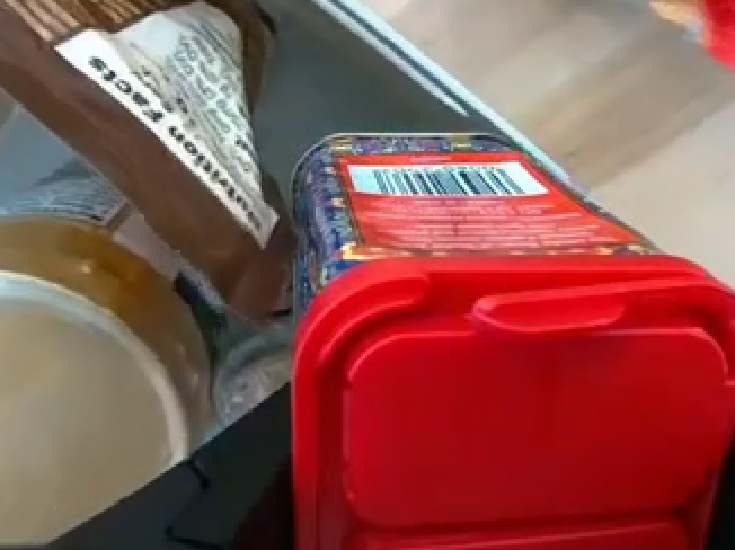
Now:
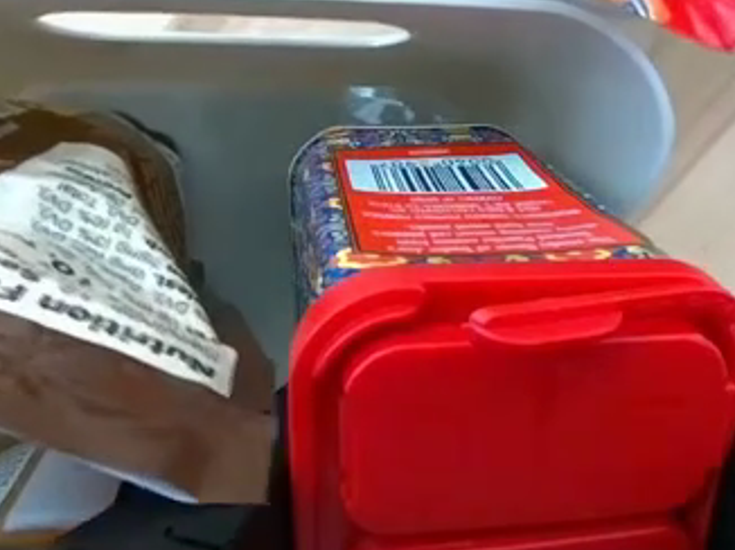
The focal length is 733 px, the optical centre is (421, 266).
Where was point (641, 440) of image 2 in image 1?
on the gripper
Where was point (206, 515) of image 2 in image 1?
on the gripper
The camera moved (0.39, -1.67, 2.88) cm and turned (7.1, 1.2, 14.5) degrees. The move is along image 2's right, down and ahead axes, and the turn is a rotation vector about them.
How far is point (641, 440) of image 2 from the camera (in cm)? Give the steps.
Same point in image 1: it moves with the camera, so can't triangulate
Estimated depth ~ 7.0 cm
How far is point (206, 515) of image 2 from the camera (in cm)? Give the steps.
Same point in image 1: it moves with the camera, so can't triangulate
Estimated depth ~ 6.4 cm
